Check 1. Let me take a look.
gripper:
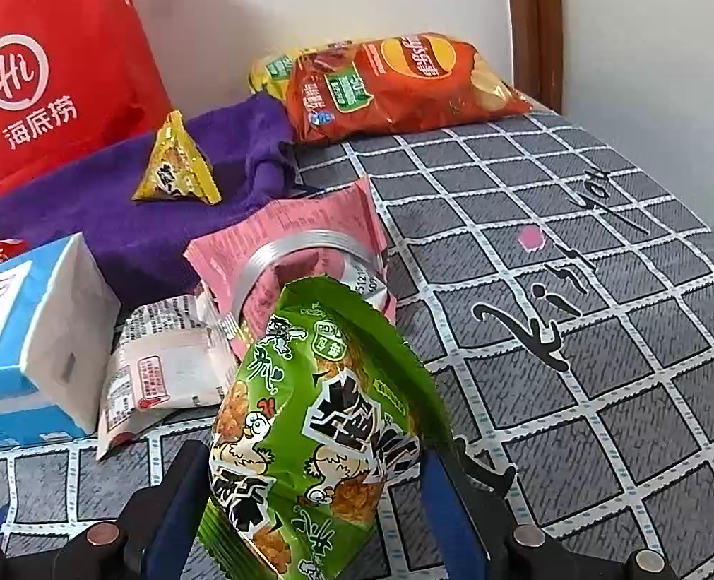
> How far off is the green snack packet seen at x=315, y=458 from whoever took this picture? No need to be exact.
85 millimeters
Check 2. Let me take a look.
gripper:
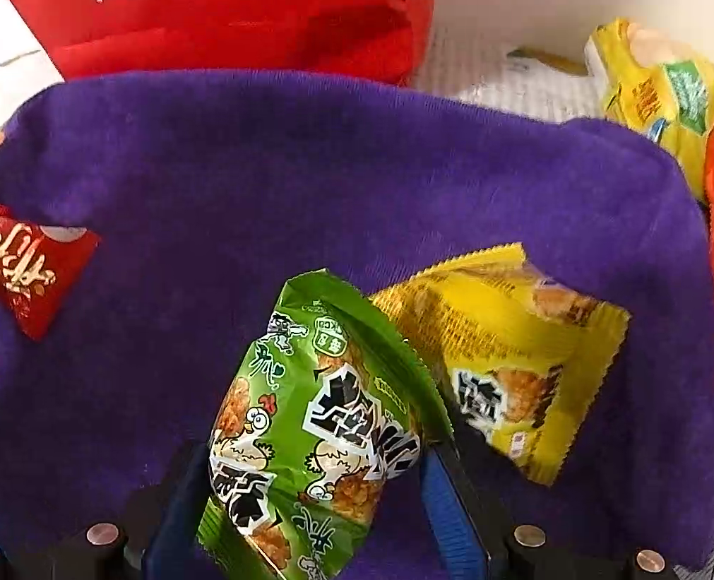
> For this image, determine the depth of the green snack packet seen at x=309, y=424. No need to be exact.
88 millimeters
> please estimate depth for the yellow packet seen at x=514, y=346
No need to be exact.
98 millimeters
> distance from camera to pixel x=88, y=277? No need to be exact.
166 millimeters
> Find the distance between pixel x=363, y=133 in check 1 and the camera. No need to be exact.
329 millimeters
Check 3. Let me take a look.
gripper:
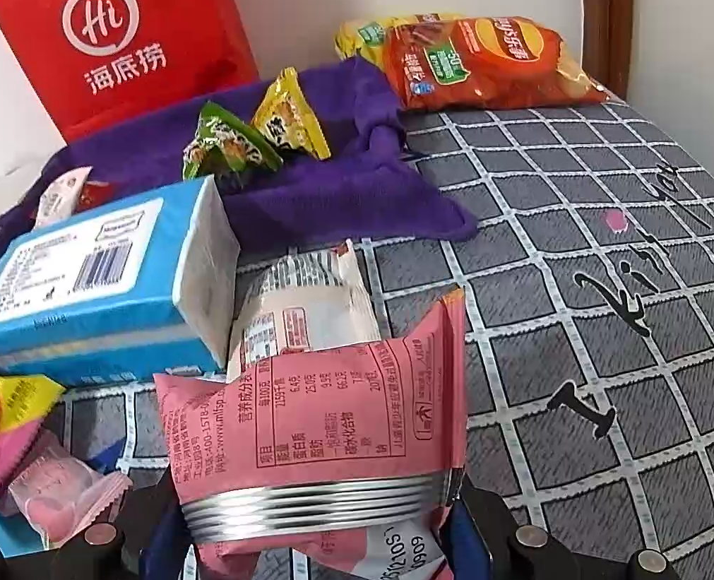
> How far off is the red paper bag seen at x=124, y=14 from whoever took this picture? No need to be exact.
314 millimeters
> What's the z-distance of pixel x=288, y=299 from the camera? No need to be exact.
196 millimeters
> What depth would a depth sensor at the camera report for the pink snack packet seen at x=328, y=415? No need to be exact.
82 millimeters
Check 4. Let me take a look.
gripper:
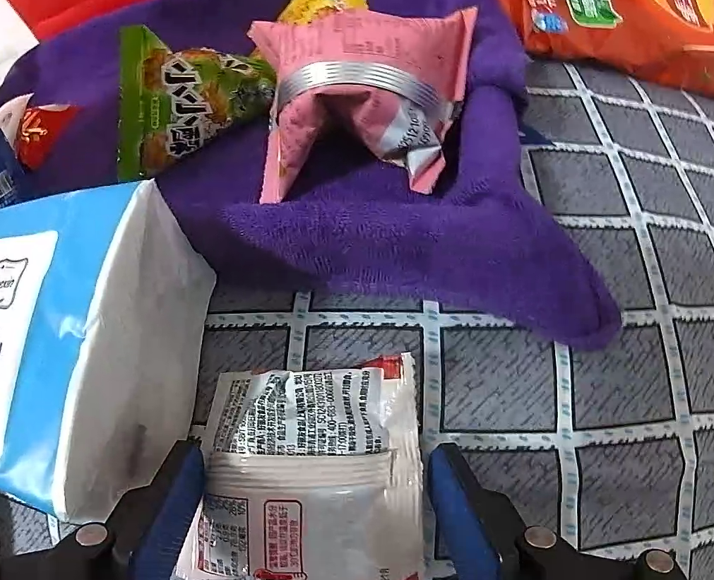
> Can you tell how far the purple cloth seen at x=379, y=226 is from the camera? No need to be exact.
114 millimeters
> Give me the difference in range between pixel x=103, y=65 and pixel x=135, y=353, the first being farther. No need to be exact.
145 millimeters
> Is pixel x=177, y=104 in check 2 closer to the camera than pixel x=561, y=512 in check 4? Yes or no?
no
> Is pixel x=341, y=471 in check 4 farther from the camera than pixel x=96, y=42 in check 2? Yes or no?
no
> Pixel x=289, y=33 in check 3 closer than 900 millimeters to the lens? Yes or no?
yes
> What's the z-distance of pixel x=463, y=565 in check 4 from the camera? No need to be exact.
78 millimeters
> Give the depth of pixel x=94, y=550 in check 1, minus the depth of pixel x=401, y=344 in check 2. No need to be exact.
-47 millimeters
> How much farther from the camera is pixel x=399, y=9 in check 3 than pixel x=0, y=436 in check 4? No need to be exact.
393 millimeters
